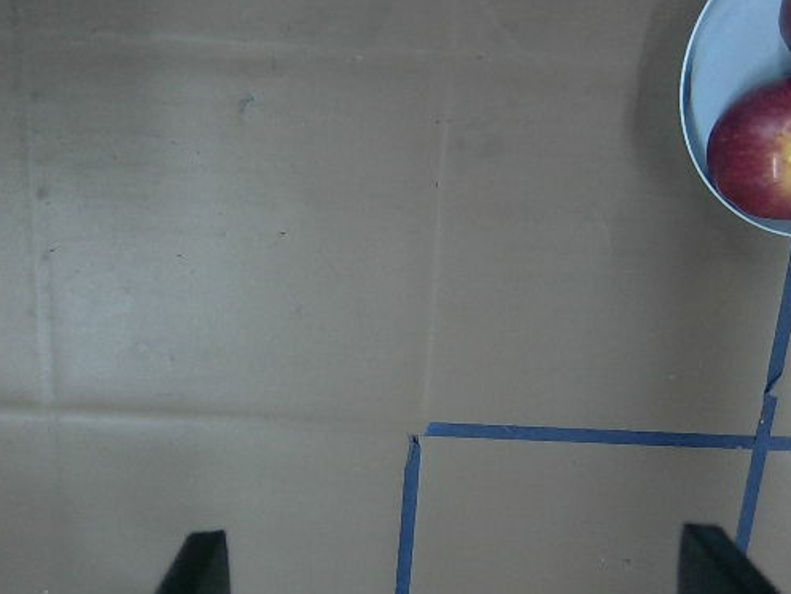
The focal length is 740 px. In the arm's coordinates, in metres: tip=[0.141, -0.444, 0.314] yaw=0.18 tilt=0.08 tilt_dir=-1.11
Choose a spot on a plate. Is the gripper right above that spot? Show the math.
Plate: at (736, 51)
Spot straight below the gripper: (406, 284)
Error right in the picture ≈ 0.196 m
Error up in the picture ≈ 0.137 m
Picture right, in the arm's axes = (cos(yaw), sin(yaw)) = (cos(0.18), sin(0.18)) = (0.984, 0.179)
Picture up, in the arm's axes = (-sin(yaw), cos(yaw)) = (-0.179, 0.984)
Move = error right · picture right + error up · picture up = 0.196 · (0.984, 0.179) + 0.137 · (-0.179, 0.984) = (0.168, 0.170) m
Target = tip + move = (0.141, -0.444) + (0.168, 0.170) = (0.309, -0.274) m
Distance to move = √(0.168² + 0.170²) = 0.239 m
Lined up (within 0.02 m)? 0.239 ≥ 0.02, so no
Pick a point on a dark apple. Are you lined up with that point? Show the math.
Dark apple: at (790, 147)
Spot straight below the gripper: (406, 284)
Error right in the picture ≈ 0.200 m
Error up in the picture ≈ 0.082 m
Picture right, in the arm's axes = (cos(yaw), sin(yaw)) = (cos(0.18), sin(0.18)) = (0.984, 0.179)
Picture up, in the arm's axes = (-sin(yaw), cos(yaw)) = (-0.179, 0.984)
Move = error right · picture right + error up · picture up = 0.200 · (0.984, 0.179) + 0.082 · (-0.179, 0.984) = (0.182, 0.116) m
Target = tip + move = (0.141, -0.444) + (0.182, 0.116) = (0.323, -0.328) m
Distance to move = √(0.182² + 0.116²) = 0.216 m
Lined up (within 0.02 m)? 0.216 ≥ 0.02, so no
